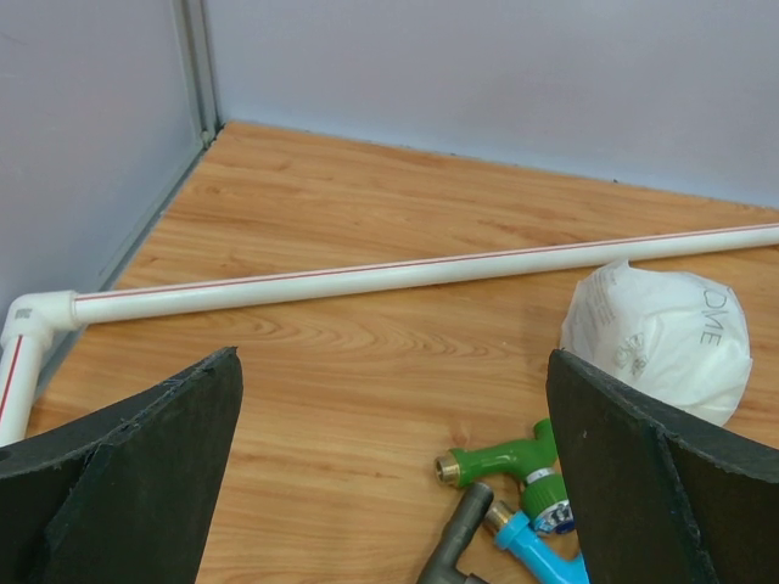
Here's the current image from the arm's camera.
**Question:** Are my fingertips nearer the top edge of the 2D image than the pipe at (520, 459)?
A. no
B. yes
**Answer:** B.

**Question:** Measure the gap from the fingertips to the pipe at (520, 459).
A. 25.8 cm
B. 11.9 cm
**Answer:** A.

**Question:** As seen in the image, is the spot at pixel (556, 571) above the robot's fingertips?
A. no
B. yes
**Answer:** A.

